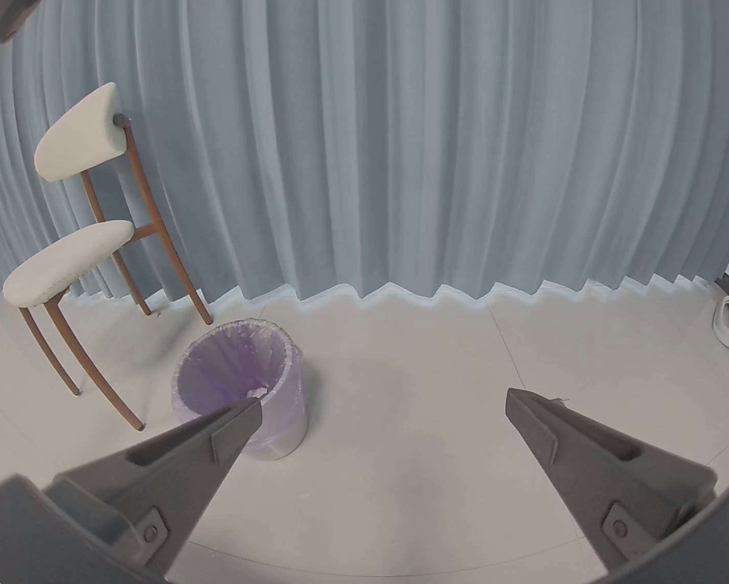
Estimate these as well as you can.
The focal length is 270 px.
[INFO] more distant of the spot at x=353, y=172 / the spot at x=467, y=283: the spot at x=467, y=283
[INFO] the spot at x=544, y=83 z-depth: 462 mm
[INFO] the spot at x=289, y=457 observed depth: 523 mm
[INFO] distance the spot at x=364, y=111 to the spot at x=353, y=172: 160 mm
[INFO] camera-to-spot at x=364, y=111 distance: 556 mm
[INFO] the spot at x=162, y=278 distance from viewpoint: 891 mm
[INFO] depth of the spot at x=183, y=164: 682 mm
